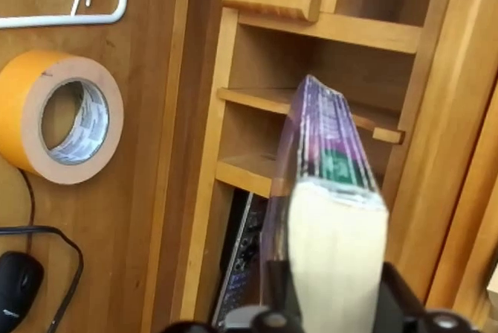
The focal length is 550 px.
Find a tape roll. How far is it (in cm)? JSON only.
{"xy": [38, 71], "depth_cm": 46.4}
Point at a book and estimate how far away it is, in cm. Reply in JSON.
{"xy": [325, 217], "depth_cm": 15.7}
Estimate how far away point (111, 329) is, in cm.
72.1
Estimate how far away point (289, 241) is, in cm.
15.9
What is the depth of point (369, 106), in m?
0.53
